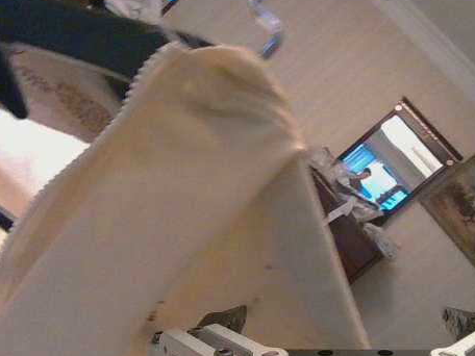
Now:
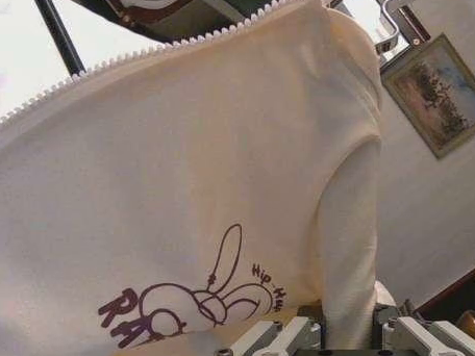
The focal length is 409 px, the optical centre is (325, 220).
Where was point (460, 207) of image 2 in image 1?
out of view
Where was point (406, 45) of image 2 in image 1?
[440, 166]
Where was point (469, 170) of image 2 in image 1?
out of view
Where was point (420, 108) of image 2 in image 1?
[458, 224]
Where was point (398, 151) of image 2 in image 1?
[439, 265]
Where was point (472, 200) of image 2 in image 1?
out of view
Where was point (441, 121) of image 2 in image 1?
out of view
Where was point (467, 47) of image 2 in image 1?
out of view
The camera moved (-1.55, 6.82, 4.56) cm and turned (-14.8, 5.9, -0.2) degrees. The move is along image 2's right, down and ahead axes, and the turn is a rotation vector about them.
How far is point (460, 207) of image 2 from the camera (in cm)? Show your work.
Match in image 1: out of view, so can't triangulate
Depth ≈ 354.8 cm
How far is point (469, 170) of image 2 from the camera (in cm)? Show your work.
Match in image 1: out of view, so can't triangulate
Depth ≈ 348.4 cm
